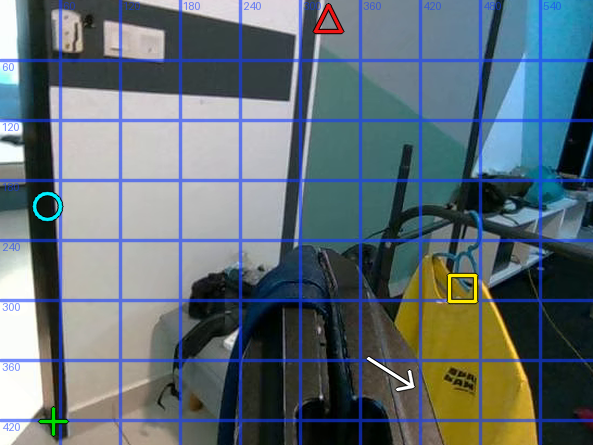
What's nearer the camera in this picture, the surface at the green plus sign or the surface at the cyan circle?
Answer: surface at the cyan circle
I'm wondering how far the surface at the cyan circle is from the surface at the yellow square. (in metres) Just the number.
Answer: 0.908
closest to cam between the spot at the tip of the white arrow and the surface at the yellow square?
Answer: spot at the tip of the white arrow
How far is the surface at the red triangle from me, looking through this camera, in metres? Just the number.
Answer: 1.350
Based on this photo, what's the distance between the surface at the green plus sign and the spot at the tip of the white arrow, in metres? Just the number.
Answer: 1.446
